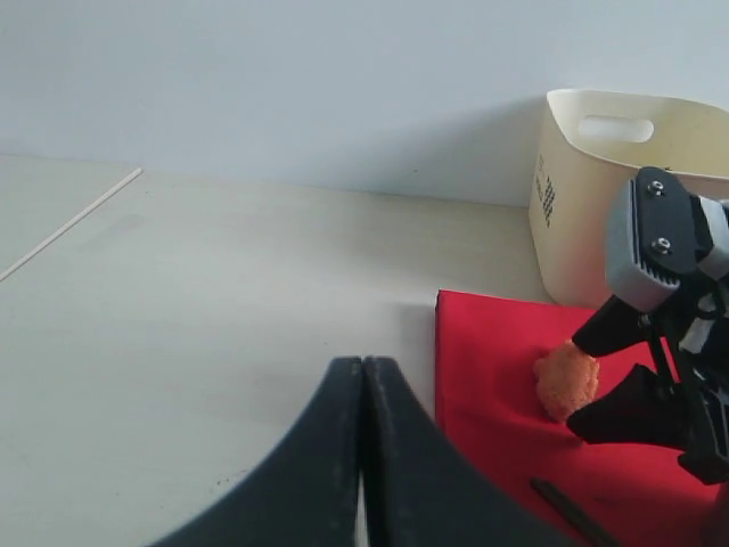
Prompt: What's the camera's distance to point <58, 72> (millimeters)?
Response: 691

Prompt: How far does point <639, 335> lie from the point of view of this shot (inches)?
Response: 11.8

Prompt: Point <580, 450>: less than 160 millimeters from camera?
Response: no

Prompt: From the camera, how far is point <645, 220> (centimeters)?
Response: 25.5

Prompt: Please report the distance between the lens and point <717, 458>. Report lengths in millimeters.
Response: 218

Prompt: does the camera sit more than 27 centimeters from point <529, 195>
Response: yes

